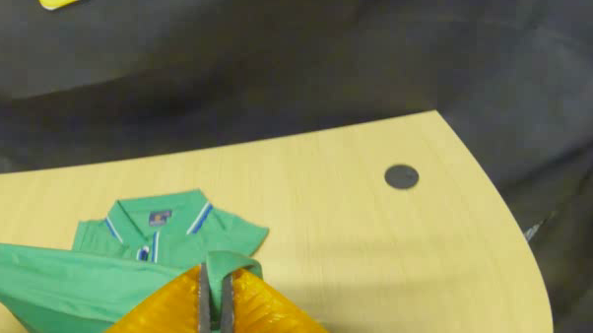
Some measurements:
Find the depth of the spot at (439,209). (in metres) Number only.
0.425

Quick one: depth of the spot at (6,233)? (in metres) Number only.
0.392

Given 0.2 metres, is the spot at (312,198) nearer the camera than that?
nope

